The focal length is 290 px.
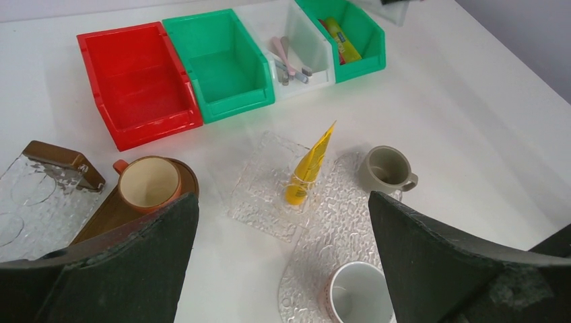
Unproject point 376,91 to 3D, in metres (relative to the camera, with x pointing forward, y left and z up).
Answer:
(0.563, -0.175, 0.140)

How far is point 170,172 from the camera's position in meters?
0.334

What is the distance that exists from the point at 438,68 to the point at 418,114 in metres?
0.158

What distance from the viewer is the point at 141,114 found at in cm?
45.3

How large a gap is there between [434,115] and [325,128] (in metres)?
0.227

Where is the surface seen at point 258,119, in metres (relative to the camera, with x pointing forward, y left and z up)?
(0.488, 0.047, 0.073)

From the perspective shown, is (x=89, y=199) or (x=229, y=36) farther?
(x=229, y=36)

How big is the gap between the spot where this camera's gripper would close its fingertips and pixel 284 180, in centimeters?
28.9

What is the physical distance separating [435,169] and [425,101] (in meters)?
0.157

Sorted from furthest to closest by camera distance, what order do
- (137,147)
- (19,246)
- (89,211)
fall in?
(137,147) → (89,211) → (19,246)

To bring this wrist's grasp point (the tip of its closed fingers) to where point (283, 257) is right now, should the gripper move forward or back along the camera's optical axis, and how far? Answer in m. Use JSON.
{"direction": "forward", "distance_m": 0.232}

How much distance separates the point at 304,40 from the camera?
532 millimetres

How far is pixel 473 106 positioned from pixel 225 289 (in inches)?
22.59

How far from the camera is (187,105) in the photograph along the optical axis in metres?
0.425

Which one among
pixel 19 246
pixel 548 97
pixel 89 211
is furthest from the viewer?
pixel 548 97

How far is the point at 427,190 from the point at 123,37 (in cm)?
53.8

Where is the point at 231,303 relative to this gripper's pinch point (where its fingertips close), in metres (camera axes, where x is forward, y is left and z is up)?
(0.197, 0.065, -0.151)

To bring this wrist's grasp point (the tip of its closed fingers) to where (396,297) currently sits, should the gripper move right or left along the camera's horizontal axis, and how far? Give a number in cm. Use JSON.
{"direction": "right", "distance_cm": 4.5}

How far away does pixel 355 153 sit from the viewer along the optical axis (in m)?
0.482

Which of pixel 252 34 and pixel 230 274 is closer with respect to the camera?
pixel 230 274

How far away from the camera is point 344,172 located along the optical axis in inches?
18.12

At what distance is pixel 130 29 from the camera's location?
441 millimetres

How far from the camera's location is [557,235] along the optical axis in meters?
0.463

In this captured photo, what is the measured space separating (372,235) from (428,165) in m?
0.175

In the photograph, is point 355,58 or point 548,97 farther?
point 548,97

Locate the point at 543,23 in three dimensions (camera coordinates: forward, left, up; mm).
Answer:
(671, -598, 326)

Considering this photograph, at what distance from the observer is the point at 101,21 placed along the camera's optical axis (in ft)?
1.787
